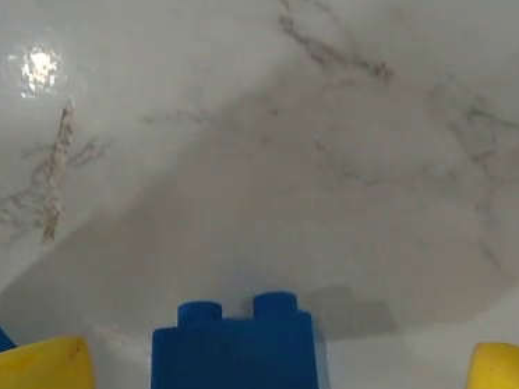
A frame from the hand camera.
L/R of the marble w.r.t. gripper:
right
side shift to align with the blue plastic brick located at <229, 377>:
left by 0.010m
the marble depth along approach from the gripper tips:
0.055m
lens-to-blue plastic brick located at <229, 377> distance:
0.102m
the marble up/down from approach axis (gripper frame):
up by 0.036m
